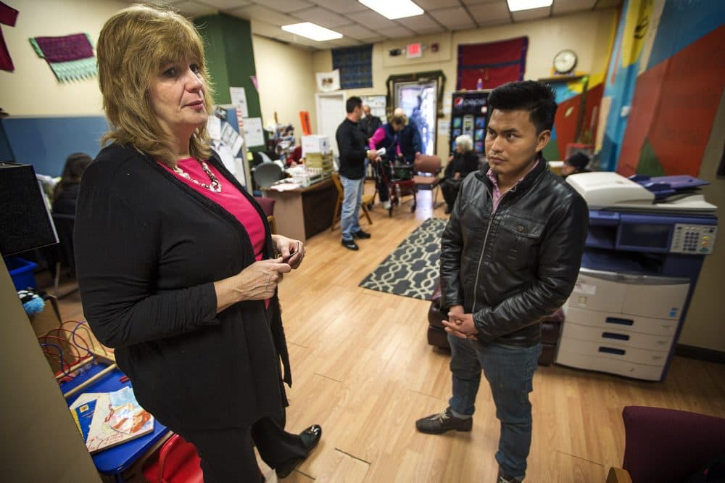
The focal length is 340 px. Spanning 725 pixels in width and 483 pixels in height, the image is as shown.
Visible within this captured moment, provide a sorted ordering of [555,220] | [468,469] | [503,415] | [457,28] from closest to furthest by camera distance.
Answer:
[555,220] < [503,415] < [468,469] < [457,28]

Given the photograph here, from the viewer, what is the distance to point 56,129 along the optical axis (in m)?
3.76

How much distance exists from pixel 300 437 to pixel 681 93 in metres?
3.33

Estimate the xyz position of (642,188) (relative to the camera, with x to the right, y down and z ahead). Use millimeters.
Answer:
(1512, -284, 1813)

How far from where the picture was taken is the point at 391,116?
7113 millimetres

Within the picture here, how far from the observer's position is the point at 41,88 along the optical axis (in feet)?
12.3

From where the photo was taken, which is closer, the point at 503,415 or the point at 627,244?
the point at 503,415

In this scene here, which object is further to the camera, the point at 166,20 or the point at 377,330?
the point at 377,330

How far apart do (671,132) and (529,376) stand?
2.42 metres

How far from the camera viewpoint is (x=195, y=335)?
845mm

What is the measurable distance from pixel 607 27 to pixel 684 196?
5167mm

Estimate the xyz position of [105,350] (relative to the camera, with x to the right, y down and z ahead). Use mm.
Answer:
(-1465, 622, 1915)

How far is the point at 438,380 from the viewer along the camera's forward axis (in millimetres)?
2133

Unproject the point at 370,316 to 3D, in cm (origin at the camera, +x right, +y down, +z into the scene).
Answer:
(6, 64, 286)

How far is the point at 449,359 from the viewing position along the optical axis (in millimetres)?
2309

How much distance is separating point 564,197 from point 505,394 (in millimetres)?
765

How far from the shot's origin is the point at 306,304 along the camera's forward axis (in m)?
3.08

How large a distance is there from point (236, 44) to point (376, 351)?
5029 millimetres

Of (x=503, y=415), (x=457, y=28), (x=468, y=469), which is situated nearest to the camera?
(x=503, y=415)

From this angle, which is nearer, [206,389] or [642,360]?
[206,389]

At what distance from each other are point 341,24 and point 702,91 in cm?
501

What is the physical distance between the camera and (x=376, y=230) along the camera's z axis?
490 centimetres

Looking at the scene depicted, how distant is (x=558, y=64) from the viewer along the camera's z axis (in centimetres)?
579
